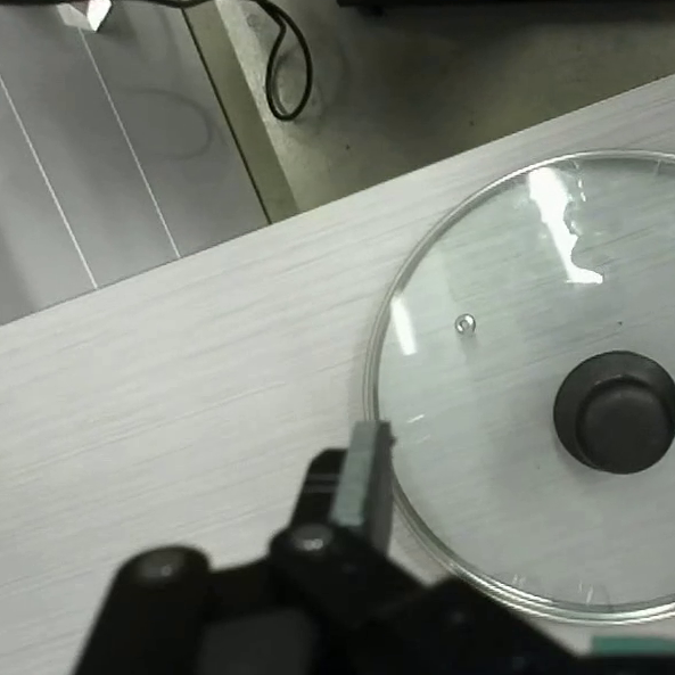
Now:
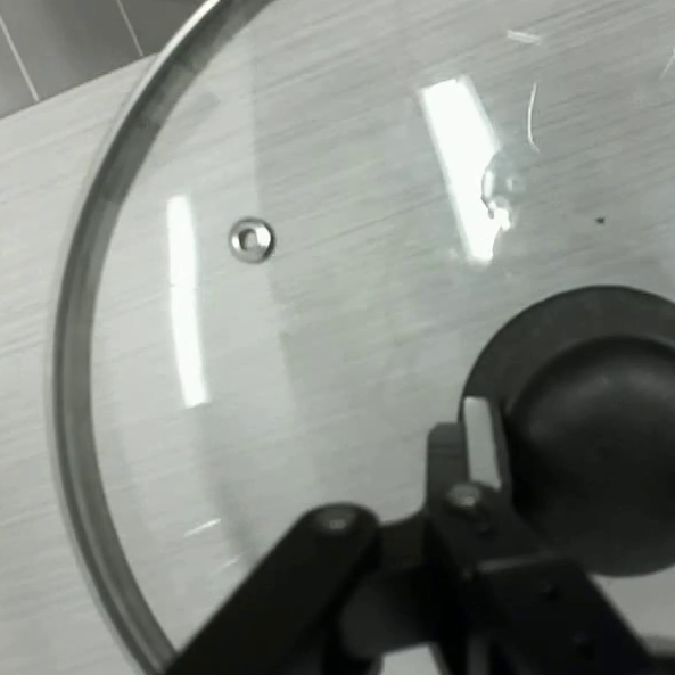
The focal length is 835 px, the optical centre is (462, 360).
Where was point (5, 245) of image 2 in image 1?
[90, 379]
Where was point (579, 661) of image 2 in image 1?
on the gripper
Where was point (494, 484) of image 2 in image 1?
on the gripper
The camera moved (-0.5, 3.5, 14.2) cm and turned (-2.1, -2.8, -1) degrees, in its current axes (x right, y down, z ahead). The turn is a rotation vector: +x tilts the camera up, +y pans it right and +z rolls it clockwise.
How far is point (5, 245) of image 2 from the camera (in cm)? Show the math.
In image 1: (90, 379)
Lens distortion: small
Corrected for the turn = (90, 379) rotated by (2.1, 2.8, 1) degrees = (138, 342)
Shift in x = 138 - 5 = 133 px
Pixels from centre = 138 - 462 = -324 px
Depth = (focal length * move right - pixels from centre * move ahead) / shift = (835 * (-0.5) - (-324) * 14.2) / 133 = (-417.5 - (-4600.8)) / 133 = 4183.3 / 133 = 31.5 cm
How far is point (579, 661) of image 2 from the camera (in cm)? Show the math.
In image 1: it moves with the camera, so can't triangulate
Depth ~ 8.7 cm
